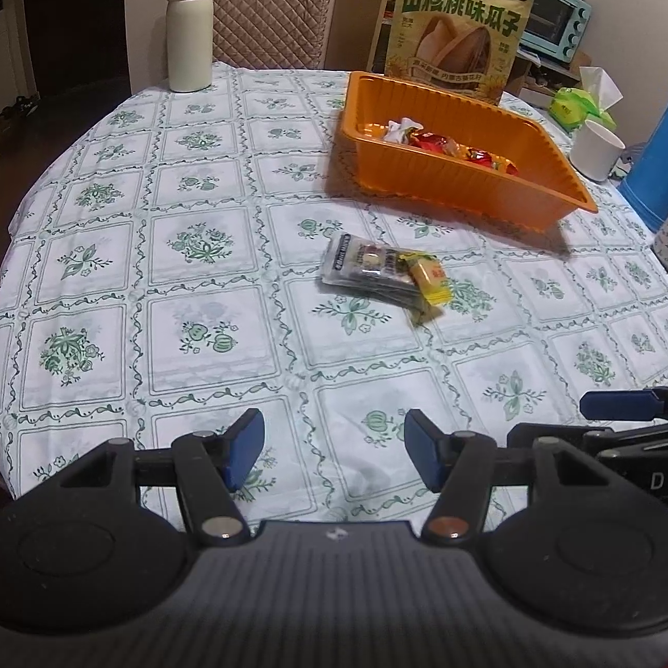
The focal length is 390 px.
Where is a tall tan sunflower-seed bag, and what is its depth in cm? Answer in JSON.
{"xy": [460, 42], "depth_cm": 43.1}
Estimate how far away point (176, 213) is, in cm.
31.0
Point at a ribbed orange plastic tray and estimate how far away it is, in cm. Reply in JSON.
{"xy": [454, 188], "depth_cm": 34.9}
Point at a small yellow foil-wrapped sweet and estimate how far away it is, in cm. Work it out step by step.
Position in the image: (427, 279)
Edges: (415, 252), (445, 304)
Size in pixels = √((445 − 415)² + (304 − 252)²) = 60 px
Physical size ≈ 4.4 cm
Distance = focal length × physical size ÷ size in pixels = 390 × 4.4 ÷ 60 = 28.6 cm
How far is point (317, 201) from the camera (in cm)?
34.5
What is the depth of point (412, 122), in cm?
43.1
